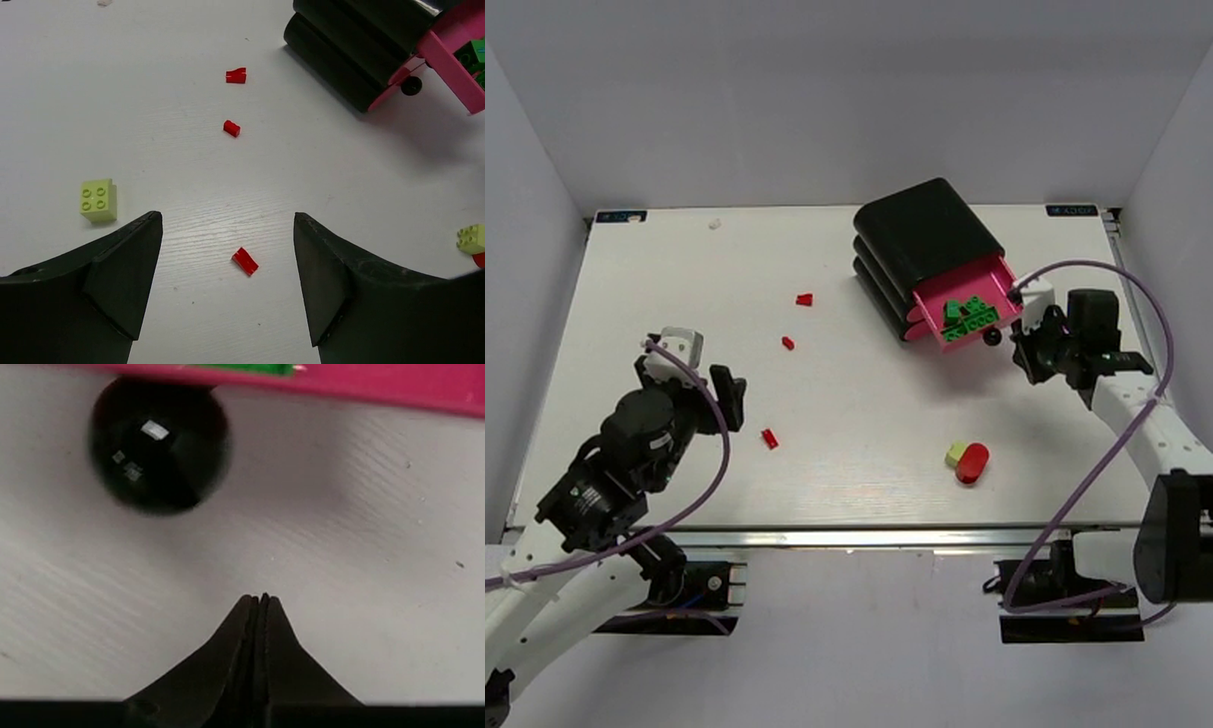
Point (462,545) is at a depth of 245 millimetres.
The camera depth at point (66,434) is 242 millimetres.
Measured from the camera, point (71,411) is 241 millimetres away.
The camera sees point (98,642) at a depth of 247 millimetres.
